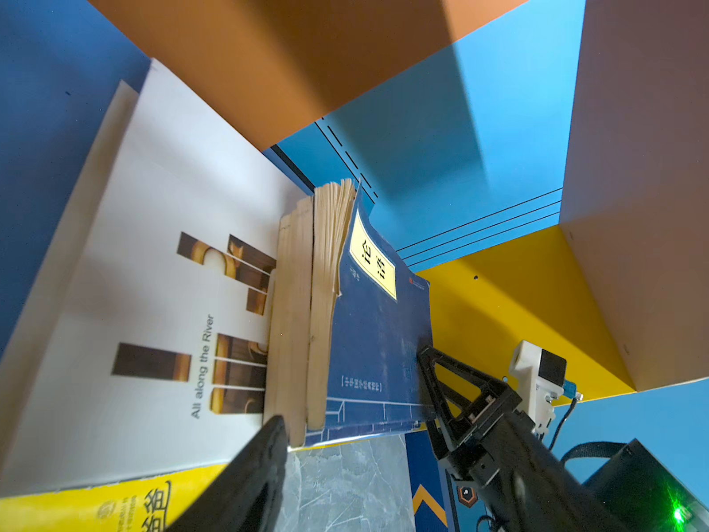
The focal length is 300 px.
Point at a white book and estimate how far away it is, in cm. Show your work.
Location: (164, 276)
Opposite edges: (90, 486), (240, 136)
Span in pixels = sqrt((240 - 90)^2 + (486 - 136)^2) = 381 px
Real span: about 17.0 cm
Depth = focal length * real span / span in pixels = 300 * 17.0 / 381 = 13.4 cm
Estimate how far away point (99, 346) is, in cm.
9.8
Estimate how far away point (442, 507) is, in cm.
66.1
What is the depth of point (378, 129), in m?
0.41
